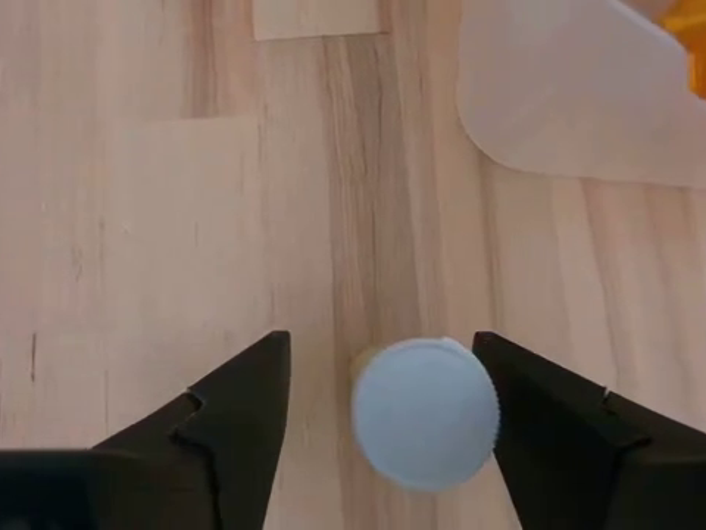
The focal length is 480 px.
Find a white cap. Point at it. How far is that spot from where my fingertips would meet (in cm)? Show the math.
Where the fingertips would meet: at (389, 346), depth ≈ 10.9 cm
White cap: at (425, 405), depth ≈ 8.0 cm
Ahead = object depth - fingertip depth = 8.0 - 10.9 = -2.9 cm
Right of the fingertips ≈ 0.3 cm
Down from the fingertips ≈ 0.5 cm
Straight-line distance = √(ahead² + right² + down²) = √((-2.9)² + 0.3² + 0.5²) = 3.0 cm
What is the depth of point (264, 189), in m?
0.150
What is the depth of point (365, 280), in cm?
14.1
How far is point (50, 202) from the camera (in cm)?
14.8
